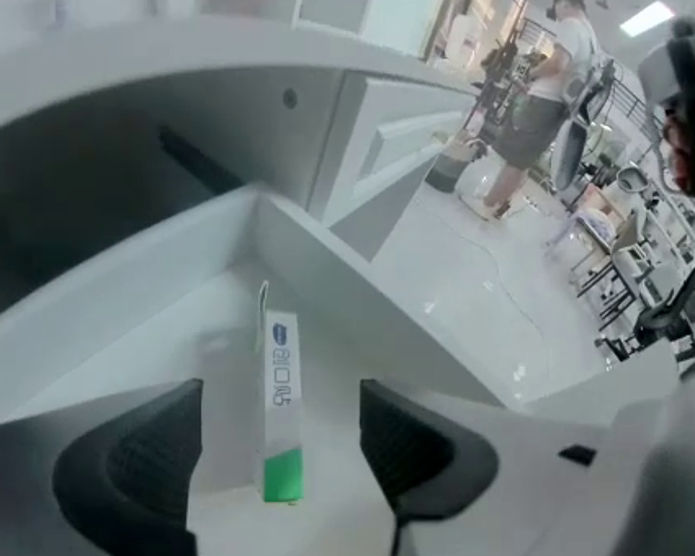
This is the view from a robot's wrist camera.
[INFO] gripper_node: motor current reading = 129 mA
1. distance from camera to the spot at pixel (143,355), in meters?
0.151 metres
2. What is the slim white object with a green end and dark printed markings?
A small carton or box
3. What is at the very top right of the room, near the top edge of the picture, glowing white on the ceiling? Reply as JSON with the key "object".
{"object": "ceiling light"}
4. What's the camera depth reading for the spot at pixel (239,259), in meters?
0.224 metres
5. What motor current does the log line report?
The log line reports a motor current of 129 mA.
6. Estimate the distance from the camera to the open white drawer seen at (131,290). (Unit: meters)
0.130 metres
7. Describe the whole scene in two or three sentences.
A gripper with two dark fingers is held over an open white drawer with a slim box inside. Beyond it is a bright room with a shiny pale floor, where a person in a light top and dark shorts stands near some equipment. Chairs and other clutter fill the right side of the background.
